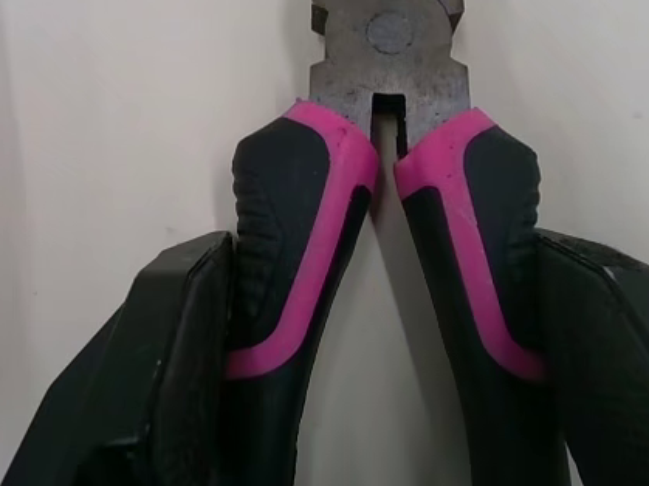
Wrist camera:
[request] What depth would a depth sensor at the camera report for the pliers at pixel (384,39)? Round it.
[reply] The depth is 10 cm.
[request] Kindly provide the distance between pixel (488,366) and the pliers at pixel (384,39). Round it.
[reply] Somewhere around 5 cm.
[request] Say the depth of pixel (75,277). Round it.
[reply] 11 cm, roughly.
[request] Quick one: depth of pixel (604,225)? Round it.
[reply] Its depth is about 11 cm.
[request] Find the distance between pixel (186,116) and the camera. Round it.
[reply] Roughly 11 cm.
[request] Depth to pixel (279,30), please. Round it.
[reply] Somewhere near 11 cm.
[request] How far are pixel (279,30) and pixel (75,277) from each other? Round it.
[reply] It comes to 6 cm.
